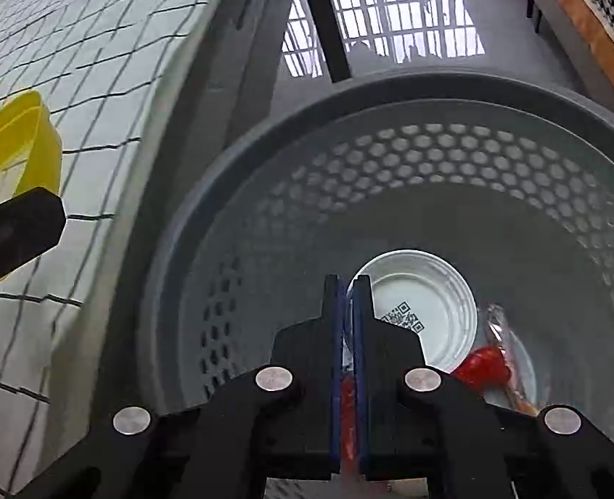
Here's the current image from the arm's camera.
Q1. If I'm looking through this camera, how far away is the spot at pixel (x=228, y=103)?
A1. ~0.308 metres

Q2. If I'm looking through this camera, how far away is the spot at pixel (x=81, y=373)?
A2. ~0.163 metres

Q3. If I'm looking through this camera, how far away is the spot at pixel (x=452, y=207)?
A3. ~0.296 metres

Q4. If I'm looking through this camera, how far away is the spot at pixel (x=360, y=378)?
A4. ~0.086 metres

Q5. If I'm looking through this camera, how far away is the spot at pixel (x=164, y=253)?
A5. ~0.204 metres

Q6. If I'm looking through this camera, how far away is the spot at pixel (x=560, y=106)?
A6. ~0.200 metres

